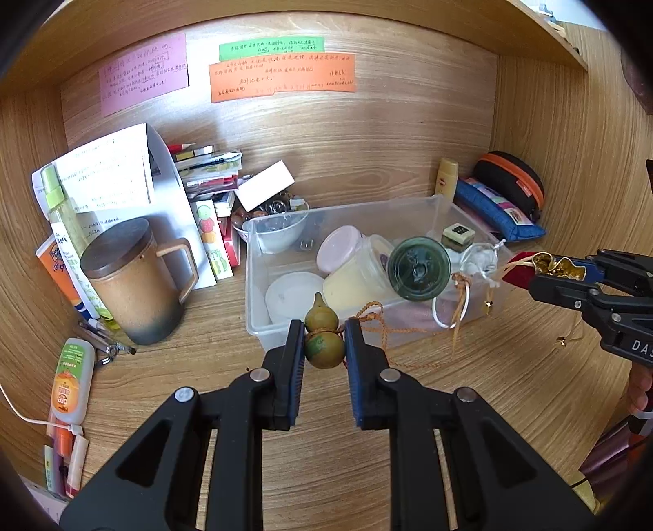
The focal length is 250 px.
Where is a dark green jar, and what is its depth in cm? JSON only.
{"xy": [418, 269], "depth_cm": 14.8}
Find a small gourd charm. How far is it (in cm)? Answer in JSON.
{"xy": [322, 335], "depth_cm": 11.2}
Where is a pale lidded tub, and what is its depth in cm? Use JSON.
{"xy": [355, 269], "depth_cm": 20.4}
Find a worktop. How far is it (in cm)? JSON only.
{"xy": [285, 469], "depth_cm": 13.8}
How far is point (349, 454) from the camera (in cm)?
14.8
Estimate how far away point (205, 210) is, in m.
0.251
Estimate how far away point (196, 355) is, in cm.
21.7
